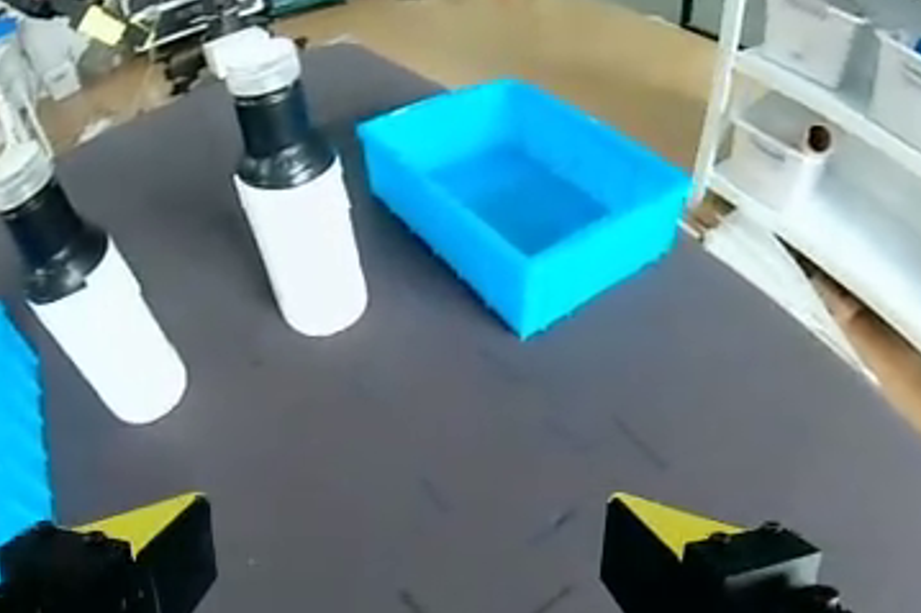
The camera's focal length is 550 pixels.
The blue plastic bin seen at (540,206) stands 2.8 inches high.
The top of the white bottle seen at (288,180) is 7.7 inches above the work surface.
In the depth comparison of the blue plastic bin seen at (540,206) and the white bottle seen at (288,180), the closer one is the white bottle.
